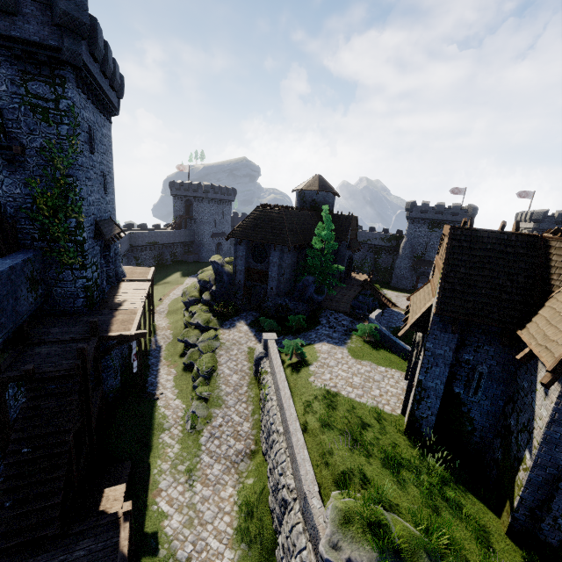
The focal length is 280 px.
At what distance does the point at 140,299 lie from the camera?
21.6 m

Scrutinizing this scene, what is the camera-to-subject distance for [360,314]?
2789 cm

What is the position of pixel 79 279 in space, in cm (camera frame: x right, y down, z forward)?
(-1251, -8, 1744)

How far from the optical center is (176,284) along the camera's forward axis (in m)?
46.4

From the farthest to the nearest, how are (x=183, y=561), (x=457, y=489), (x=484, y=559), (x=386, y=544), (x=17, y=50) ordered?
(x=17, y=50)
(x=183, y=561)
(x=457, y=489)
(x=484, y=559)
(x=386, y=544)

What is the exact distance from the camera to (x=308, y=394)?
15211 millimetres

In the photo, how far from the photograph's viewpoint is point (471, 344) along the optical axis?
10820 millimetres

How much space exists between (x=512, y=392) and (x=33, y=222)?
957 inches

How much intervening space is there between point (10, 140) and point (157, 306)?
24.2m

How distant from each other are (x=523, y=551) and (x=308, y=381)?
390 inches

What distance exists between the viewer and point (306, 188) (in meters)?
37.1

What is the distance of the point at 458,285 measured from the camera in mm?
10766

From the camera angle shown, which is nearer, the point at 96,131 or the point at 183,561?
the point at 183,561

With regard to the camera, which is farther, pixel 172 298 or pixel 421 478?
pixel 172 298

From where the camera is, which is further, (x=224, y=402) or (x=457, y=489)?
(x=224, y=402)

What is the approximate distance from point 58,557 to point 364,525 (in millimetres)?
9142

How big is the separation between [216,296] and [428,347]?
72.0 feet

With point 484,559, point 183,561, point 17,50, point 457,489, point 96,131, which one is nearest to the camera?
point 484,559

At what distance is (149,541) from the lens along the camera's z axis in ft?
37.6

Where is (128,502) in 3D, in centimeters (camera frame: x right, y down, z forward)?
(-533, 776, 984)

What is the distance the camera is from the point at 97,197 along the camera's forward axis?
64.9ft

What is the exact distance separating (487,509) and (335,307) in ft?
63.8

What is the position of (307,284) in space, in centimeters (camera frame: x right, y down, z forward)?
(256, 29, 2681)
